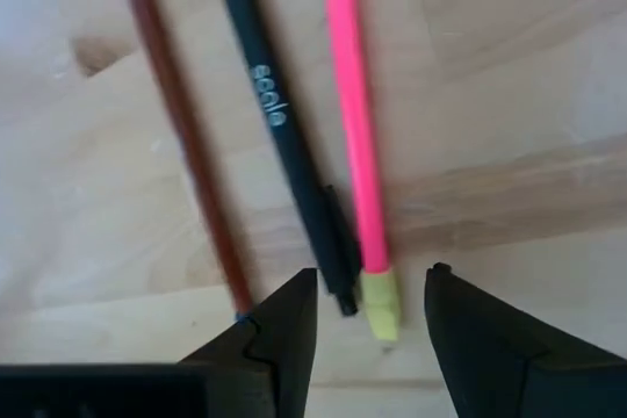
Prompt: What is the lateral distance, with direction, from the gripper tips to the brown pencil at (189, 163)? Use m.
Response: Left 0.064 m.

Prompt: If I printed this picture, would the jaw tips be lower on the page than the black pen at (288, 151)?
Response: Yes.

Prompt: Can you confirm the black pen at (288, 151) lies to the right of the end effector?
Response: No.

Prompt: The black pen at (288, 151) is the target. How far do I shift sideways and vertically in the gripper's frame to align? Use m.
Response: Left 0.023 m; up 0.034 m.

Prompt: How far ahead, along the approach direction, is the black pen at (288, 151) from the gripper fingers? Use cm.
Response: 1.9 cm.

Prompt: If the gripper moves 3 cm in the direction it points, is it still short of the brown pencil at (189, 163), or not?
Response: Yes.

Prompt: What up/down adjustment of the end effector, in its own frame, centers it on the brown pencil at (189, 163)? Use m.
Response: Up 0.025 m.

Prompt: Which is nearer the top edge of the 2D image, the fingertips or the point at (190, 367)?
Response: The fingertips.

